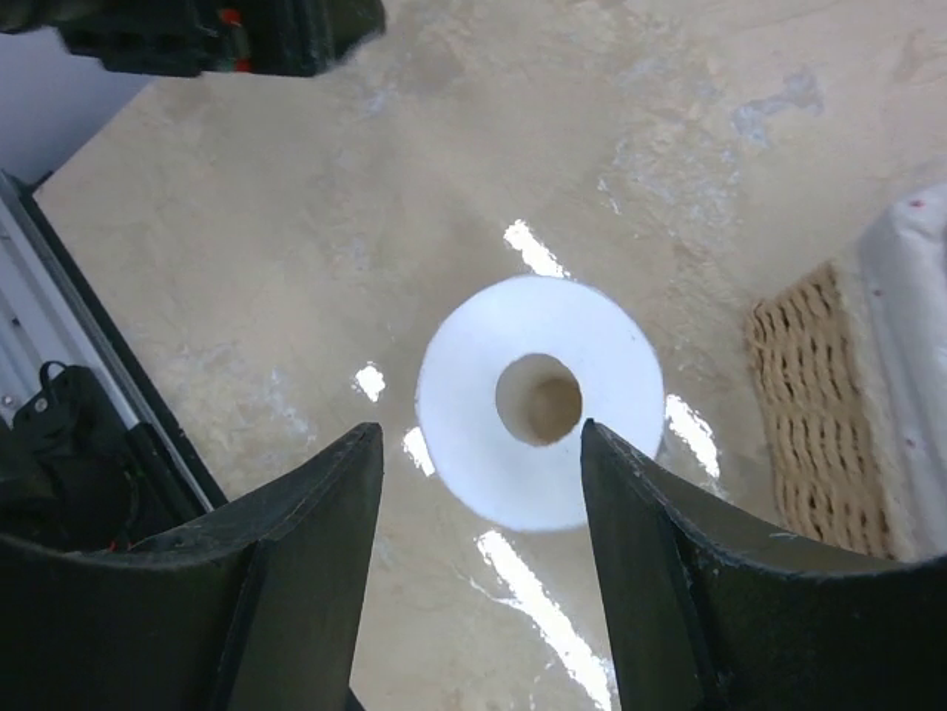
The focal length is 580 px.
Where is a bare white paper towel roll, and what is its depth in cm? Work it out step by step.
Position in the image: (537, 356)
Endpoints: (447, 486), (625, 314)
Span in the image = sqrt((625 - 447)^2 + (486 - 314)^2) = 248 px
Actual span: about 10.4 cm
Depth = focal length * actual span / span in the image = 580 * 10.4 / 248 = 24.3 cm
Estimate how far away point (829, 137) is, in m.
0.347
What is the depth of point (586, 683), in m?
0.335
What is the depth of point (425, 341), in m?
0.381
